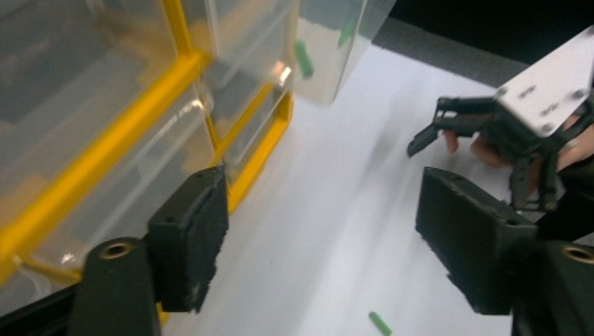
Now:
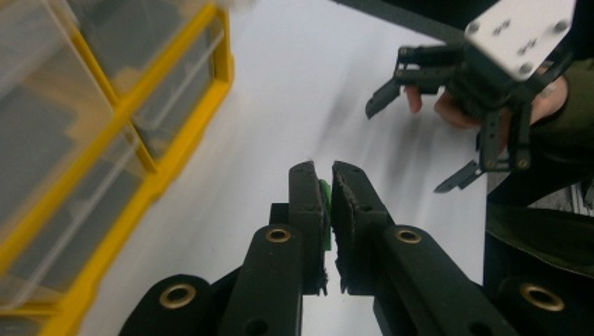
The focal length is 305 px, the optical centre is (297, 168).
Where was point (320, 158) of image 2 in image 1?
[364, 189]
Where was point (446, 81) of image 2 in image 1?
[480, 129]
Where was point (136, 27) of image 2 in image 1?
[235, 93]
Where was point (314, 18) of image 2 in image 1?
[361, 63]
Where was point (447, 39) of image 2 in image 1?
[493, 69]
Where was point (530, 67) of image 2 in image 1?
[551, 127]
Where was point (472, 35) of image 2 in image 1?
[501, 97]
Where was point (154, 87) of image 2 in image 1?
[240, 132]
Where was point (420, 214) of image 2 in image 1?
hidden
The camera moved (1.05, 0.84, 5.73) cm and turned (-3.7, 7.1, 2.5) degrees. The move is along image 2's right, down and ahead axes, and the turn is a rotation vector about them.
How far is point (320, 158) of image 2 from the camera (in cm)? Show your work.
Same point in image 1: (364, 189)
Lens distortion: small
Corrected for the turn = (364, 189) rotated by (3.7, -7.1, -2.5) degrees = (326, 167)
Parallax in y = 167 - 158 = 9 px, too small to triangulate
Estimated depth ~ 33.7 cm
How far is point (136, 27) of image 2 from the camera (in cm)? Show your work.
Same point in image 1: (235, 93)
Lens distortion: small
Corrected for the turn = (235, 93) rotated by (3.7, -7.1, -2.5) degrees = (189, 72)
Parallax in x = 189 - 136 = 53 px
Pixels from centre = 189 - 297 = -108 px
Depth = (focal length * move right - pixels from centre * move ahead) / parallax = (305 * 1.05 - (-108) * 5.73) / 53 = (320.25 - (-618.84)) / 53 = 939.09 / 53 = 17.7 cm
